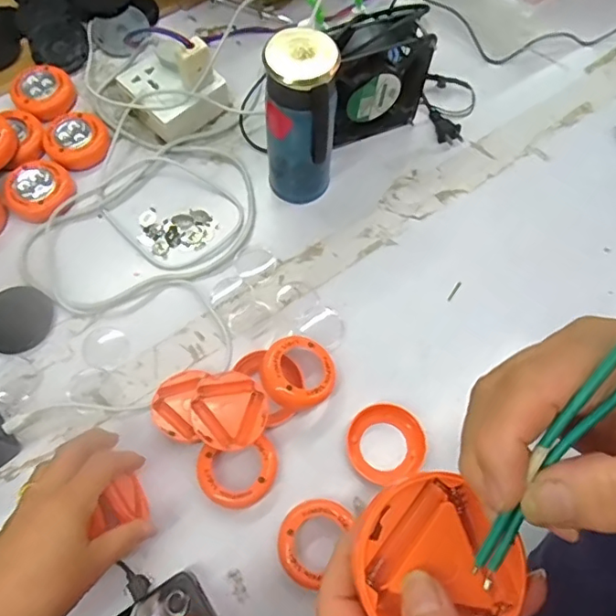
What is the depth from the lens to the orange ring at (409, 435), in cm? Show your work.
Edge pixels: (386, 402), (386, 486)
True size across the line of sight ≈ 7.2 cm
Size in the image = 486 - 402 = 84 px
Focal length ≈ 540 px
Depth = focal length * true size / size in the image = 540 * 7.2 / 84 = 46.3 cm
